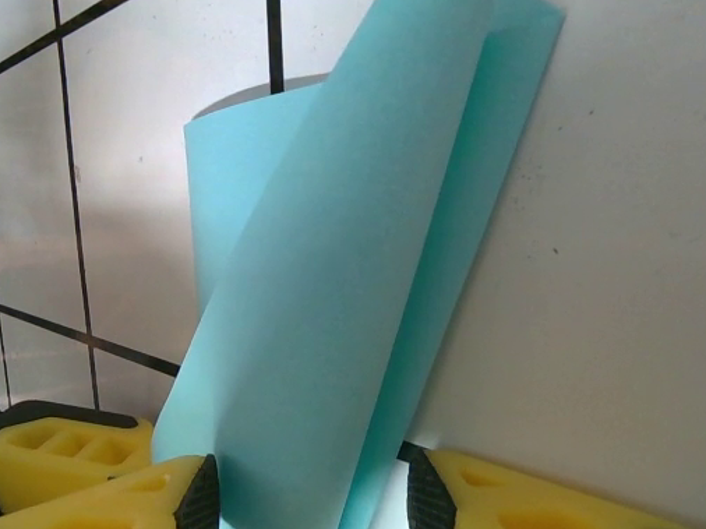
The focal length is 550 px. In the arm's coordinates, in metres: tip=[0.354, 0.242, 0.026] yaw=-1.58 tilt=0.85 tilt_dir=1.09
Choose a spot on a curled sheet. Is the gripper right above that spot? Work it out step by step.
Curled sheet: at (332, 268)
Spot straight below the gripper: (337, 470)
Gap right in the image: about 0.002 m
Gap up in the image: about 0.036 m
Image right, in the arm's axes = (cos(yaw), sin(yaw)) = (cos(-1.58), sin(-1.58)) = (-0.009, -1.000)
Image up, in the arm's axes = (-sin(yaw), cos(yaw)) = (1.000, -0.009)
Move = gap right * image right + gap up * image up = 0.002 * (-0.009, -1.000) + 0.036 * (1.000, -0.009) = (0.036, -0.002) m
New position = tip + move = (0.354, 0.242) + (0.036, -0.002) = (0.390, 0.240) m
Distance to move = sqrt(0.036^2 + (-0.002)^2) = 0.036 m
Lined up (within 0.02 m)? 0.036 >= 0.02, so no
